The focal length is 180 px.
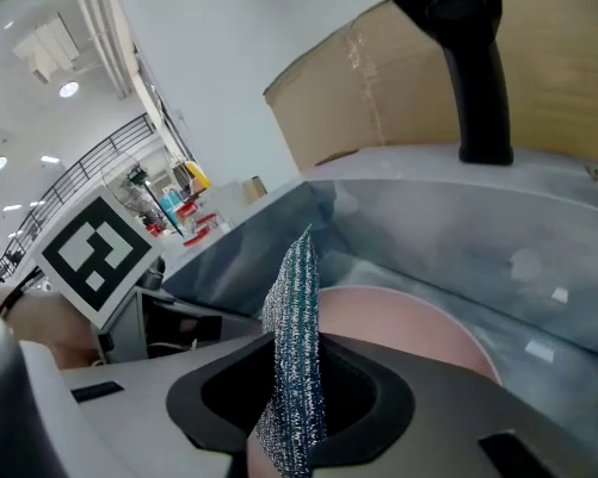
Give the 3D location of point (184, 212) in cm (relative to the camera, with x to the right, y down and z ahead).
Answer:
(-59.6, -13.7, 84.9)

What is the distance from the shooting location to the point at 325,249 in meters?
0.295

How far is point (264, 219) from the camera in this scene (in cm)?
22.3

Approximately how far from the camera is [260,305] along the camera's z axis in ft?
0.815

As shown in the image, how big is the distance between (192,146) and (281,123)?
1358mm

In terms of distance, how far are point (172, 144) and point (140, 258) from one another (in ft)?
16.218

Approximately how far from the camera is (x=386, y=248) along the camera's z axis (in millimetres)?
204

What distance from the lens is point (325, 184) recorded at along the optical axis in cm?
21.9

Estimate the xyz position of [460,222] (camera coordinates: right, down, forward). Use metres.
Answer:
(0.127, -0.013, 0.115)

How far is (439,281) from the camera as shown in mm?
165

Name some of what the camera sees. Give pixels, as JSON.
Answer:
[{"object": "scrubber", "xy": [296, 330]}]

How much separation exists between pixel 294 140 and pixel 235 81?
0.316 m

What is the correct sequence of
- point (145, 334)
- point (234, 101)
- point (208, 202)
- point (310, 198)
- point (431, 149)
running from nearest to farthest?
point (145, 334), point (431, 149), point (310, 198), point (234, 101), point (208, 202)

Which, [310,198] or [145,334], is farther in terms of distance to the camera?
[310,198]

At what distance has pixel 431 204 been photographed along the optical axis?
0.128 metres

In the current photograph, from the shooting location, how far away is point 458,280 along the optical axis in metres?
0.143

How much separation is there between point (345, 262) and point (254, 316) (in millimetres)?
155

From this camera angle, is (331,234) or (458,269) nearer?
(458,269)
